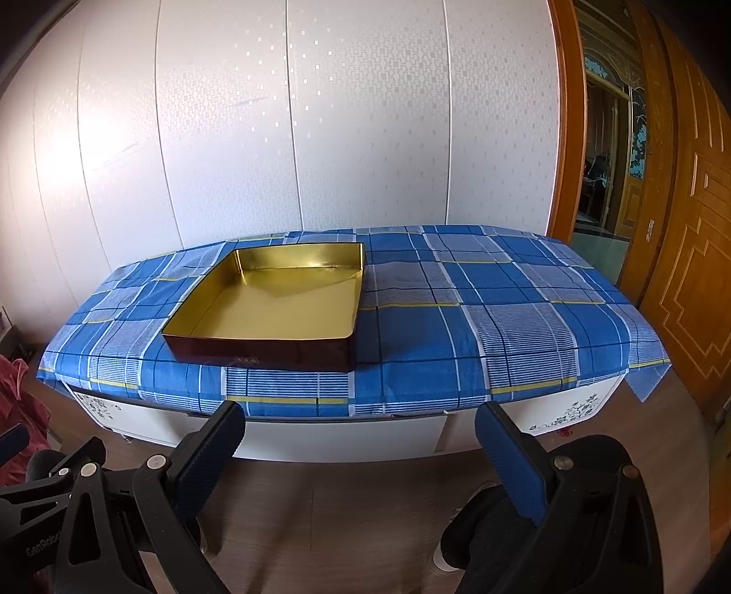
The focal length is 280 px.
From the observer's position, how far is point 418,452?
20.20 inches

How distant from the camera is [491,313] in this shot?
1.290ft

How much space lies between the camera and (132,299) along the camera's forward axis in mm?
489

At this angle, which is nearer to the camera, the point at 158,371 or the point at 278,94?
the point at 158,371

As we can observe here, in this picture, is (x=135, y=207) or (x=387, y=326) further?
(x=135, y=207)

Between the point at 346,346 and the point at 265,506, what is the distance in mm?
518

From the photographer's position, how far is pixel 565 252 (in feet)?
1.937

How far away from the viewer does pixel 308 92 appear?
0.498m

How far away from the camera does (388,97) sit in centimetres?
51.2

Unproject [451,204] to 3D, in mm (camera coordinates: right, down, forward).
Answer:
(240, -303, 679)

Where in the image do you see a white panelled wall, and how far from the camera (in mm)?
(320, 136), 569 mm

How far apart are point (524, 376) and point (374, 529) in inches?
18.12

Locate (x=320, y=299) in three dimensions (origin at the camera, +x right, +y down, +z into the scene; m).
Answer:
(-0.071, -0.030, 0.459)

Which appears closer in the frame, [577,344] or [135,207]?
[577,344]

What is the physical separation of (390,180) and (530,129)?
1.445 ft

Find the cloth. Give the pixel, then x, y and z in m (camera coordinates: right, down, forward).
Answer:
(502,319), at (0.211, 0.003, 0.381)

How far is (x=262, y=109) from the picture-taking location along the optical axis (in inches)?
20.19

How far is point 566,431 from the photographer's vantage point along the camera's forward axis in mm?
603

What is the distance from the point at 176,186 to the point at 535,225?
1076 millimetres

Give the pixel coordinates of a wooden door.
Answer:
(675, 227)
